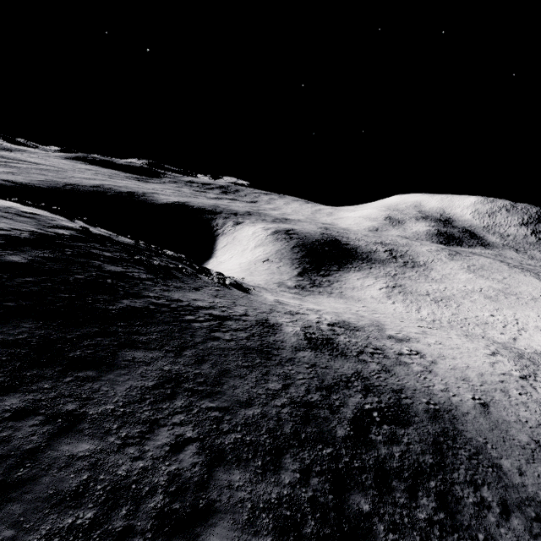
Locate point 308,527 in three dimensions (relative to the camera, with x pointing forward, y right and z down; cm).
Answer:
(732, 102, 694)

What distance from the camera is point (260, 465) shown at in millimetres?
8477

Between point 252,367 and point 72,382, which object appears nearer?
point 72,382

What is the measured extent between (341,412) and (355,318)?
2122 cm

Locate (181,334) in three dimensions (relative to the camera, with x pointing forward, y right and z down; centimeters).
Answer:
(1334, -440, 315)

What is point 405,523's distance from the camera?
27.6ft

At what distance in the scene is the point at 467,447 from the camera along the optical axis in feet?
42.1

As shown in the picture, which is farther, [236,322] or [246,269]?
[246,269]

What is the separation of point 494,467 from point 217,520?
12791 mm

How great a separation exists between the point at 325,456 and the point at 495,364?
22.6m

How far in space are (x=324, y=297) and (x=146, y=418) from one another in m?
43.8

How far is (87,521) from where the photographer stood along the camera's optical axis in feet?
18.9

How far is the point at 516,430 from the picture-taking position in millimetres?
15133

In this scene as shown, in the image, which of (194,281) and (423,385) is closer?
(423,385)

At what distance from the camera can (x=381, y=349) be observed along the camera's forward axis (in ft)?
69.8

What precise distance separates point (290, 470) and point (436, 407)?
36.3 feet

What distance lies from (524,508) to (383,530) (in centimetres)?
713

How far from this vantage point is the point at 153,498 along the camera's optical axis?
6594mm

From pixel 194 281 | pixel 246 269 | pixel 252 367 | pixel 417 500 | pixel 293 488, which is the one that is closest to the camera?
pixel 293 488

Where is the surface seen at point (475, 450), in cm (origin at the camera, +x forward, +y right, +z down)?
(1277, 968, 852)

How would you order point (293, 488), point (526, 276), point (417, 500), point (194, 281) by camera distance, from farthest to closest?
1. point (526, 276)
2. point (194, 281)
3. point (417, 500)
4. point (293, 488)

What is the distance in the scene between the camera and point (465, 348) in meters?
26.7

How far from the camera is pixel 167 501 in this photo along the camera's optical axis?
6.64 metres
